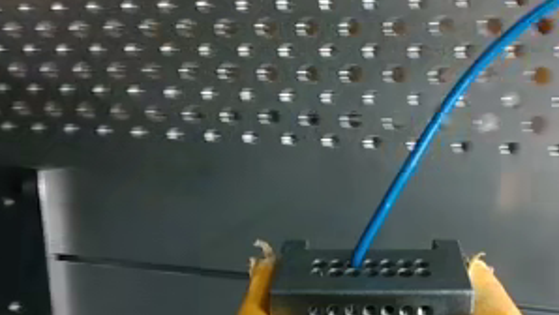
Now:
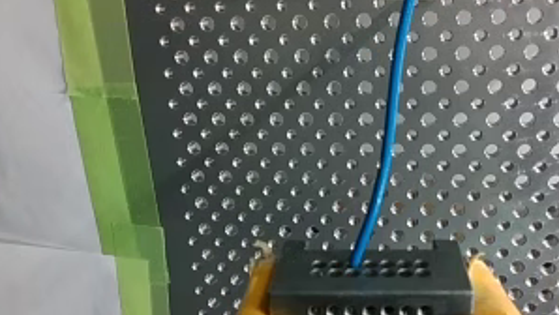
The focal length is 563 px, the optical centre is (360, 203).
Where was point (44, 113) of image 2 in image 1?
out of view
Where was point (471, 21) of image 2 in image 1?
out of view
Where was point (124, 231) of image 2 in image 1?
out of view
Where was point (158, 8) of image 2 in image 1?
out of view
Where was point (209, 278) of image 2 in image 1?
out of view
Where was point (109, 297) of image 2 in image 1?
out of view
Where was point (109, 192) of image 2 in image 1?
out of view
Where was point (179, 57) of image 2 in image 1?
out of view
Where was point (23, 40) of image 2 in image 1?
out of view
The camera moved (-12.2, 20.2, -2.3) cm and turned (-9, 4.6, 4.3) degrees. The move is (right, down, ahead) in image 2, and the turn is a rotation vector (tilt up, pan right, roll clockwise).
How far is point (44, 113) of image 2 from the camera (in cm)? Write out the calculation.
In image 1: out of view, so can't triangulate
Estimated depth ≈ 39.6 cm
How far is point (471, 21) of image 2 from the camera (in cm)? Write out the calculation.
In image 1: out of view, so can't triangulate
Estimated depth ≈ 33.3 cm
